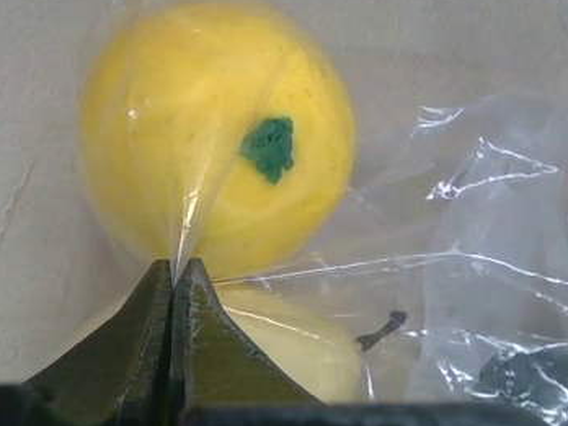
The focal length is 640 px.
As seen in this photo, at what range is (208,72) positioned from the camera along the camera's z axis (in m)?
0.153

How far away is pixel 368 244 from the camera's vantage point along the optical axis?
0.881 ft

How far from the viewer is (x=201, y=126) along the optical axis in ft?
0.489

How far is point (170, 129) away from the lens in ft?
0.486

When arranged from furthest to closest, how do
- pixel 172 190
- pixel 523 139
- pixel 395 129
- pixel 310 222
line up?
pixel 523 139
pixel 395 129
pixel 310 222
pixel 172 190

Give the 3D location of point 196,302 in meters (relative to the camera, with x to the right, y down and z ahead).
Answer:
(-0.016, 0.016, 0.113)

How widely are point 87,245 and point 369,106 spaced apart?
0.130 metres

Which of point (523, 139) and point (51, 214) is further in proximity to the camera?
point (523, 139)

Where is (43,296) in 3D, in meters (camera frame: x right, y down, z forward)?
(-0.085, 0.030, 0.219)

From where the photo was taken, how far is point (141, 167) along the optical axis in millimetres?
150

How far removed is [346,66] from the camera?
0.268 meters

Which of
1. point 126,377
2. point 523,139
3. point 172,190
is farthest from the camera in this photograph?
point 523,139

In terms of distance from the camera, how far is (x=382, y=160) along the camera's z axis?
0.273 m

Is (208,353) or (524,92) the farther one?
(524,92)

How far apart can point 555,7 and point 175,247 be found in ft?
0.817

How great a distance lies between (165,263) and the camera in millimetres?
141

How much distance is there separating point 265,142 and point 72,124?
10.3cm

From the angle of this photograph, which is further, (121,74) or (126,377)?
(121,74)

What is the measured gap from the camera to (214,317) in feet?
0.347

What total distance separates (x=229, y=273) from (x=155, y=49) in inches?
2.42

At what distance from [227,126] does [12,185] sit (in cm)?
10.5

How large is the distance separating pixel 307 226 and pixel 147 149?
0.155ft

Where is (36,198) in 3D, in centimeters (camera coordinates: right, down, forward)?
(-8.8, -0.5, 21.9)
